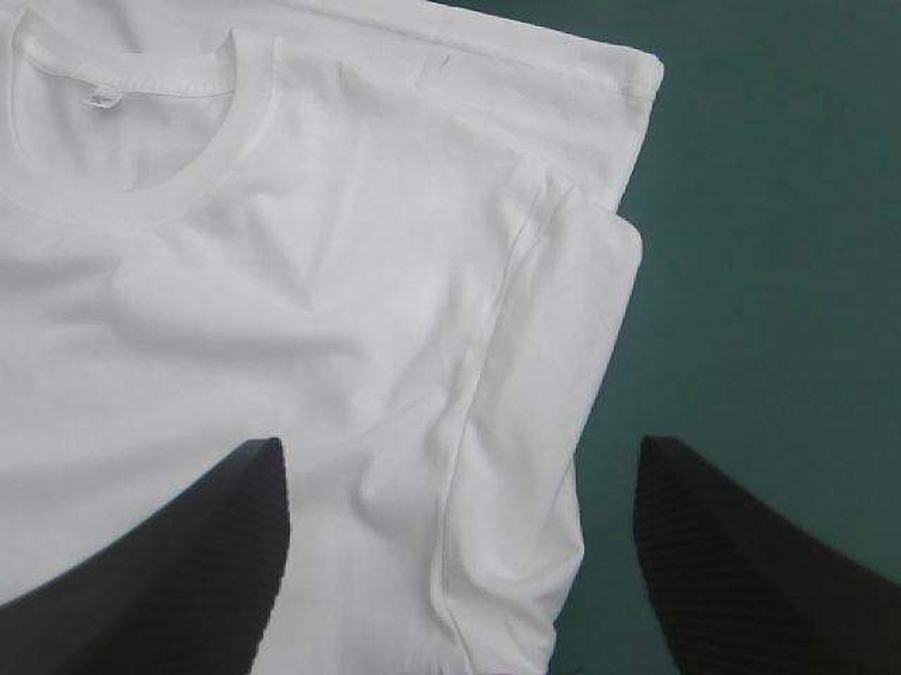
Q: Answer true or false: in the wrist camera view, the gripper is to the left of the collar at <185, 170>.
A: False.
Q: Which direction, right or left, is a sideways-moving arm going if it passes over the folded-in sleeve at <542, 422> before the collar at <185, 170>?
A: Left.
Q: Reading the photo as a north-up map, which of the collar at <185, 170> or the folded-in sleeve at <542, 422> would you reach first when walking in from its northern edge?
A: The collar.
